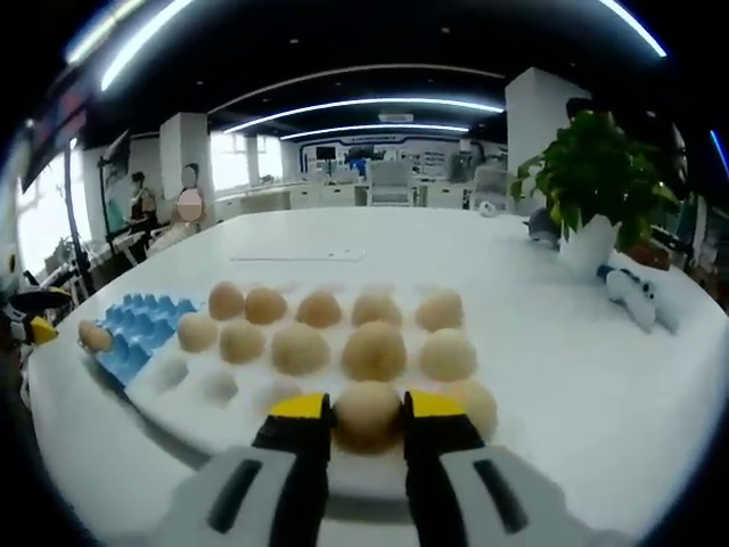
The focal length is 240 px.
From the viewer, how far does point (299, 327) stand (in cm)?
16.8

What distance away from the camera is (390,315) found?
190 millimetres

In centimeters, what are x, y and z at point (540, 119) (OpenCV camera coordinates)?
(197.7, -186.5, 171.0)

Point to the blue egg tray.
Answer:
[137, 331]

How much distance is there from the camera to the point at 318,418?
77 millimetres

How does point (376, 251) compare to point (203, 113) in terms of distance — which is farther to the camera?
point (203, 113)

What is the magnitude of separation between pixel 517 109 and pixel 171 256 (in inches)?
151.28

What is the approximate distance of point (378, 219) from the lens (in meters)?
0.71

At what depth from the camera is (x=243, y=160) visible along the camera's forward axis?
4923 millimetres

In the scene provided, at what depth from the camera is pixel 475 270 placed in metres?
0.36

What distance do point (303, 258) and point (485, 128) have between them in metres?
6.69

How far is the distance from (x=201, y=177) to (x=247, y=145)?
7.804ft

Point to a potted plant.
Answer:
(592, 188)

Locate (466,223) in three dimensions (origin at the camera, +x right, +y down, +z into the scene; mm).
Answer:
(295, -174, 660)

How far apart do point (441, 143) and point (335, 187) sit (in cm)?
451.3

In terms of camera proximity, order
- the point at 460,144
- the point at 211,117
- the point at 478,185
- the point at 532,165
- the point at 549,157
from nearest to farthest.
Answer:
the point at 549,157, the point at 532,165, the point at 478,185, the point at 211,117, the point at 460,144

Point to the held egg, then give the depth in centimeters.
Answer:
(368,418), 9.5 centimeters

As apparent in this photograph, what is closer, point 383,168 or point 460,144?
point 383,168

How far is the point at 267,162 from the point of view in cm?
543.2

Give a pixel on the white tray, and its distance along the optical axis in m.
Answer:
(188, 399), 0.118 m

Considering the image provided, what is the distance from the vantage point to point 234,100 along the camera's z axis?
9.302 ft
